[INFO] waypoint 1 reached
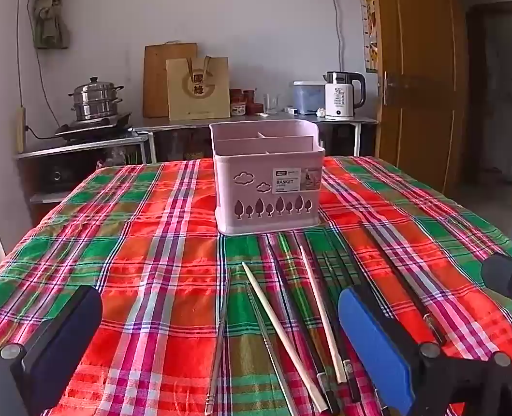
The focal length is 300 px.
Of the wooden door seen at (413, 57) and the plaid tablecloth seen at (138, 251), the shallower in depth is the plaid tablecloth.
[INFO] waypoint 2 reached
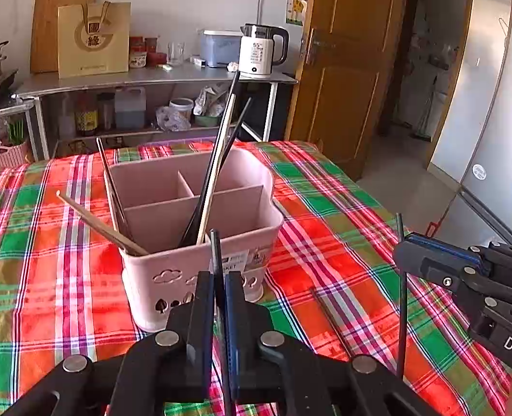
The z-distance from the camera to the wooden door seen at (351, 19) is 4.1 feet.
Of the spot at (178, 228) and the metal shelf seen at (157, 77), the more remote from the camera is the metal shelf seen at (157, 77).
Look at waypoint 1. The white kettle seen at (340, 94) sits 4.3 feet from the camera.
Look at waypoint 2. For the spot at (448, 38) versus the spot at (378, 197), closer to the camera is the spot at (378, 197).
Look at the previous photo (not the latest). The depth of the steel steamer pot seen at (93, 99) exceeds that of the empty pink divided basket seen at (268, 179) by 2.8 feet.
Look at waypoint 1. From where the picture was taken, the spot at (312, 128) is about 1.4 feet away.
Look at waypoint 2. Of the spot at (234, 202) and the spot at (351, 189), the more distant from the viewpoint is the spot at (351, 189).
